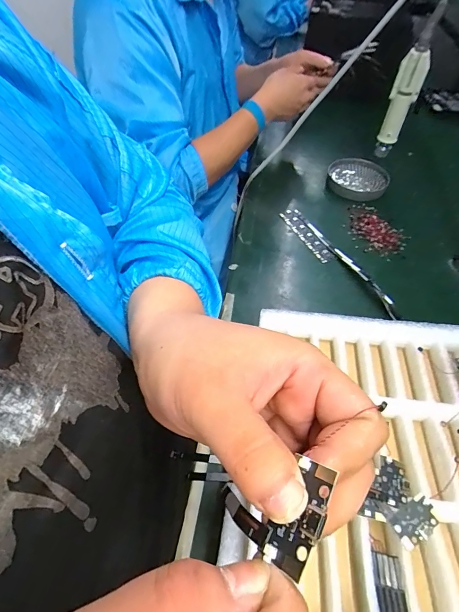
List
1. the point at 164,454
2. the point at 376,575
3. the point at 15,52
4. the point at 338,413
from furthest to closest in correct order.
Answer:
1. the point at 164,454
2. the point at 376,575
3. the point at 15,52
4. the point at 338,413

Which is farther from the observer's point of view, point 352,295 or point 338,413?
point 352,295

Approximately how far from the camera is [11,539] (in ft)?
0.583

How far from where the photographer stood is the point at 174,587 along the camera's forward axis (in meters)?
0.101

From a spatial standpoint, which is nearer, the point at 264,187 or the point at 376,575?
the point at 376,575

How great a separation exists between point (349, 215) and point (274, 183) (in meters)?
0.165

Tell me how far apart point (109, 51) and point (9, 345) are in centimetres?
53.1

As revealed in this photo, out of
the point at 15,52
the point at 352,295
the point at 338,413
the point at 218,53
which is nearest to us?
the point at 338,413

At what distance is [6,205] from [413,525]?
31.8 centimetres

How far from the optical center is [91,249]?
192mm

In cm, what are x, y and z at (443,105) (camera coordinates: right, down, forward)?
(67.4, -63.1, 107.6)

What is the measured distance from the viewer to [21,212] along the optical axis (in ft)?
0.527

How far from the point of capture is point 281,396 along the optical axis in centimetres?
15.7

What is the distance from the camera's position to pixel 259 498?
0.119m

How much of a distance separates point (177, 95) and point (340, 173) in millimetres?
350

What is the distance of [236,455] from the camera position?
0.397 feet

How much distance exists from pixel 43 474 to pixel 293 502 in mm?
156

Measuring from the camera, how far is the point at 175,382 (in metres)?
0.144

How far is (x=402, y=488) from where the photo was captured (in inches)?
10.14

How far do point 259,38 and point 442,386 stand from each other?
4.844 feet

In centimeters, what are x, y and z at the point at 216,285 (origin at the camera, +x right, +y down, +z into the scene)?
(-1.1, -1.7, 28.7)

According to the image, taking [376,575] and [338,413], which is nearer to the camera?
[338,413]

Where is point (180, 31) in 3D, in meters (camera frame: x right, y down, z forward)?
(-0.077, -0.431, 0.537)
